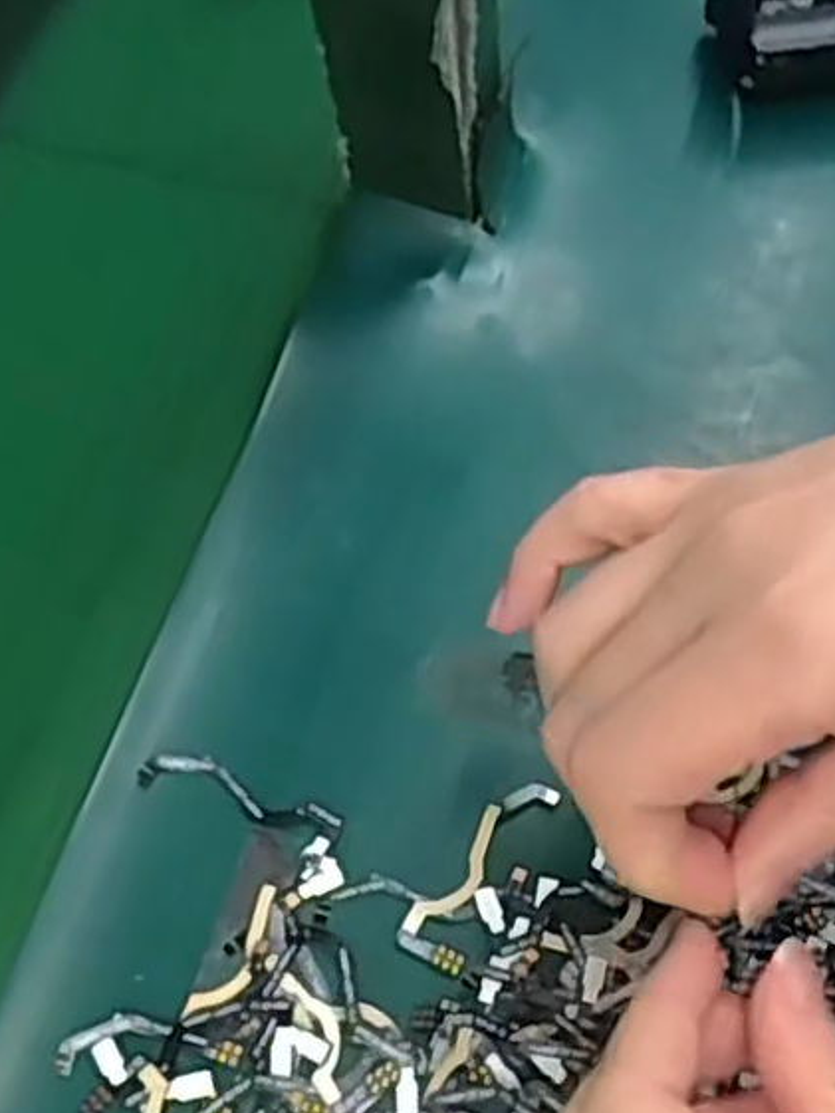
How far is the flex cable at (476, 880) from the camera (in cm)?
30.8
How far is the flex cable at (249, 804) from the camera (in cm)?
31.4
